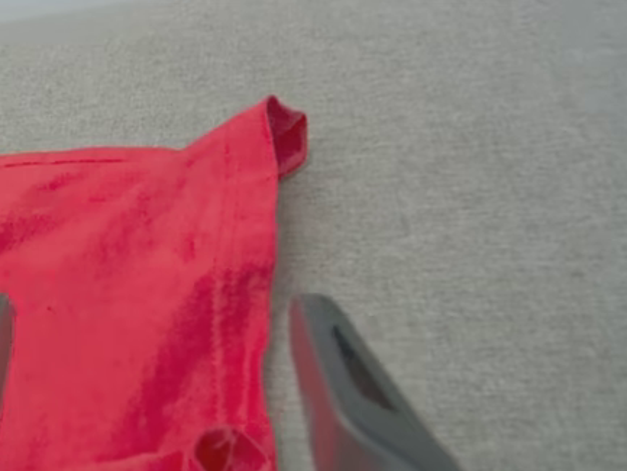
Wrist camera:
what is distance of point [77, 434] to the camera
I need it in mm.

I'd estimate 186 mm.

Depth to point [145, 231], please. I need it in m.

About 0.228 m.

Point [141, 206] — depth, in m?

That's 0.233 m.

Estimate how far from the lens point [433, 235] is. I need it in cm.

24.1 cm from the camera.

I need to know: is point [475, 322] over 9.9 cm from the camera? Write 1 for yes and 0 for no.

1

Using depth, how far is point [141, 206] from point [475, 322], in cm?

Just about 10.9 cm.

